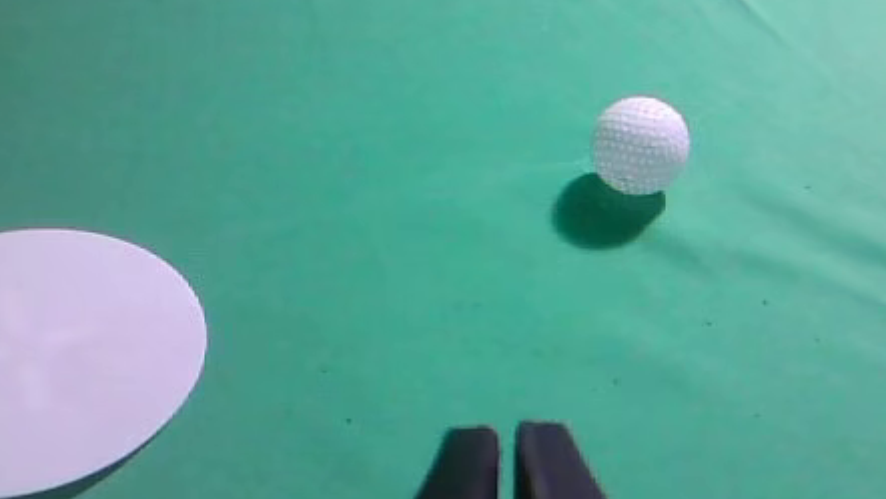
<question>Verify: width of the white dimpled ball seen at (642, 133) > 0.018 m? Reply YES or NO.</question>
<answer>YES</answer>
